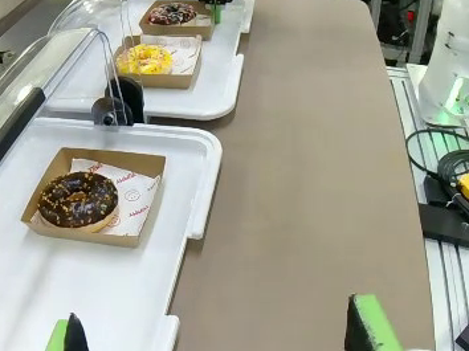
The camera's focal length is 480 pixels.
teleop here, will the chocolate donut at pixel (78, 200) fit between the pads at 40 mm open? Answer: No.
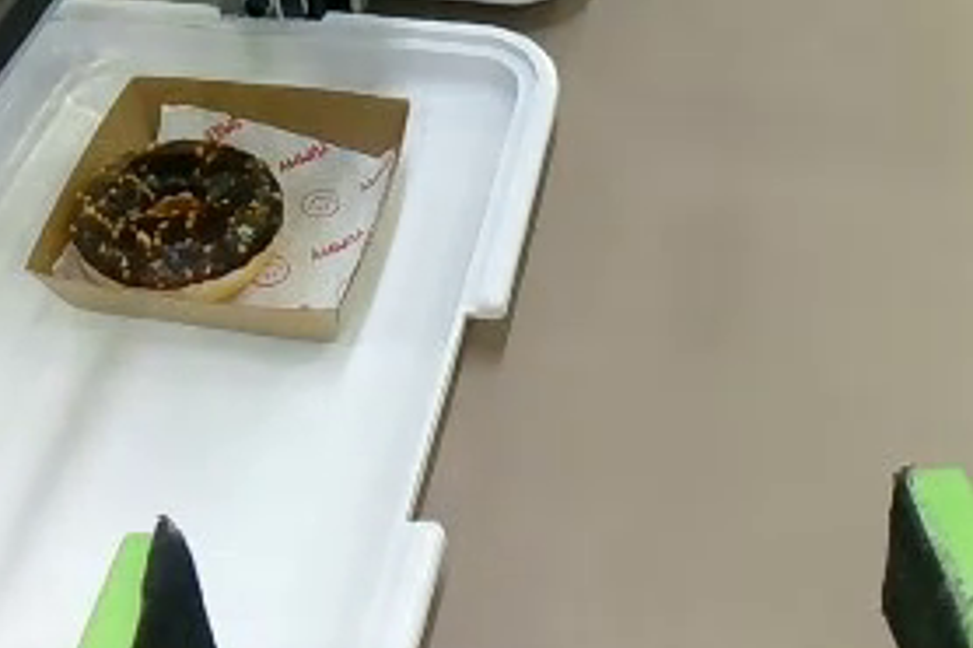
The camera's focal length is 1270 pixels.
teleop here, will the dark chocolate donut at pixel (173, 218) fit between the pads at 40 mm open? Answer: No.
